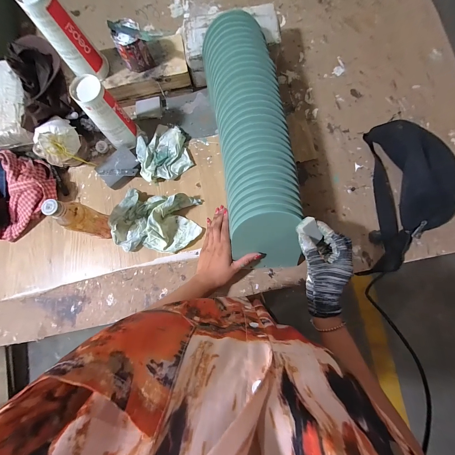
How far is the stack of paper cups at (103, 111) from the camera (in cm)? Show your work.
Endpoints: (76, 77), (135, 147)
True size ≈ 20.9 cm
Size in the image = √((135 - 76)² + (147 - 77)²) = 92 px
Focal length ≈ 220 px
Depth = focal length · true size / size in the image = 220 · 20.9 / 92 = 50.0 cm
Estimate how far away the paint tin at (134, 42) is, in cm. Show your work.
Endpoints: (119, 19), (142, 72)
True size ≈ 13.3 cm
Size in the image = √((142 - 119)² + (72 - 19)²) = 58 px
Depth = focal length · true size / size in the image = 220 · 13.3 / 58 = 50.4 cm
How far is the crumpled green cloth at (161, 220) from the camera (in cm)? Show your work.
Endpoints: (109, 227), (202, 228)
True size ≈ 21.6 cm
Size in the image = √((202 - 109)² + (228 - 227)²) = 93 px
Depth = focal length · true size / size in the image = 220 · 21.6 / 93 = 51.1 cm
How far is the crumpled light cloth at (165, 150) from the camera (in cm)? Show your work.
Endpoints: (136, 157), (190, 157)
True size ≈ 13.7 cm
Size in the image = 190 - 136 = 54 px
Depth = focal length · true size / size in the image = 220 · 13.7 / 54 = 55.8 cm
